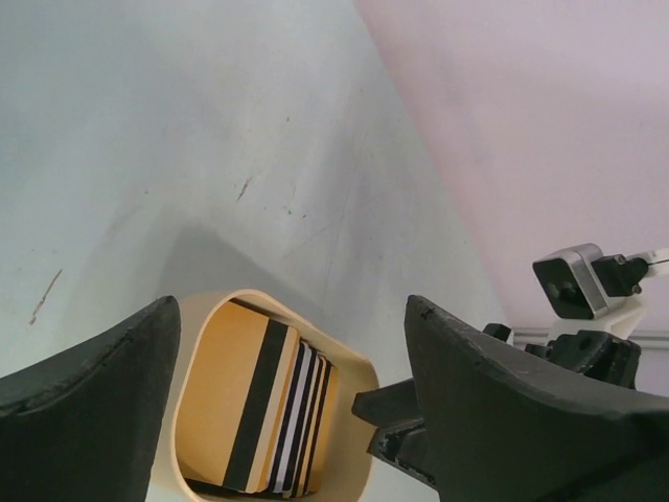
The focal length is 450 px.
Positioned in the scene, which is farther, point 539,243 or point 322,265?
point 539,243

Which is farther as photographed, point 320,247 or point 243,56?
point 320,247

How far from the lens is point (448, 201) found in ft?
2.14

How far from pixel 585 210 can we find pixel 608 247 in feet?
0.30

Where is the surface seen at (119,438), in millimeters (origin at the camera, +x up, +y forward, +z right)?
(-41, 94, -47)

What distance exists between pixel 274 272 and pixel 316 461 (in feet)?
0.44

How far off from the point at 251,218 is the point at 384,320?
0.680 ft

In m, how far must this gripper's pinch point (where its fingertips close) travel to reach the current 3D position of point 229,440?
0.11

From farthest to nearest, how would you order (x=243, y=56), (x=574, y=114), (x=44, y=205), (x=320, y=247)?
(x=574, y=114)
(x=320, y=247)
(x=243, y=56)
(x=44, y=205)

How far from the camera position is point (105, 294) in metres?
0.20

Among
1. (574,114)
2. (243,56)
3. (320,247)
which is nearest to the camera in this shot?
(243,56)

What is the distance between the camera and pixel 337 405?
0.34 m

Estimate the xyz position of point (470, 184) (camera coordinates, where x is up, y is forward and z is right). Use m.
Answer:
(0.091, 0.631, 0.185)

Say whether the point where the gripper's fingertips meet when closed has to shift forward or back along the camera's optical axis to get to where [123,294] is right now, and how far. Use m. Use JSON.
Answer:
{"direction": "forward", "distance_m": 0.061}

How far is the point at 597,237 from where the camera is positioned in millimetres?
668

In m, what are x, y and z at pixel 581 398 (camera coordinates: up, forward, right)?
(-0.022, 0.068, 0.036)

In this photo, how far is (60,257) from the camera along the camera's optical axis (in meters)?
0.18

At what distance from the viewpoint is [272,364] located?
0.24m

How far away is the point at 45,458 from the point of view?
6.6 centimetres

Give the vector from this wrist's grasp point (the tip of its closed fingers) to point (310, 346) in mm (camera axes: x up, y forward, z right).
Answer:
(-43, 140, -1)

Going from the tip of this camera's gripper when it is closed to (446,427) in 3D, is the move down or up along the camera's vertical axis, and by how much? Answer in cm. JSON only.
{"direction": "down", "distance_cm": 2.4}

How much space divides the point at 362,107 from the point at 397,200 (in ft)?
0.36

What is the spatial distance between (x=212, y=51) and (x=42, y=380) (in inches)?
9.68

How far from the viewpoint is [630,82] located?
18.18 inches

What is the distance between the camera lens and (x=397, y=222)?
0.49 metres

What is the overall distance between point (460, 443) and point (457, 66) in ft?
1.52

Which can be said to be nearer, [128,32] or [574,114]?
[128,32]
